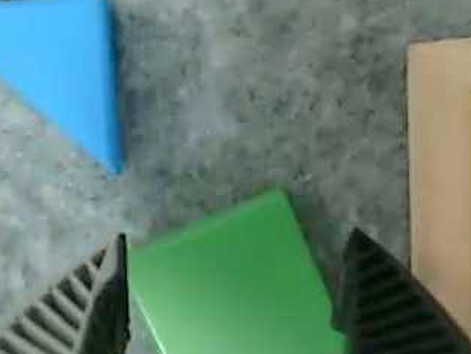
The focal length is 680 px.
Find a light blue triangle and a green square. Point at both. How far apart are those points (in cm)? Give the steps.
Light blue triangle: pixel (47, 49), depth ≈ 11.7 cm
Green square: pixel (228, 291), depth ≈ 12.4 cm
Gap across the image ≈ 5.3 cm
Depth gap = 12.4 − 11.7 = 0.7 cm
Straight-line distance = √(gap across the image² + depth gap²) = √(5.3² + 0.7²) = 5.3 cm
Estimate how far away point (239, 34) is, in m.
0.123
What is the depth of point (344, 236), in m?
0.129
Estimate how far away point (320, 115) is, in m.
0.126
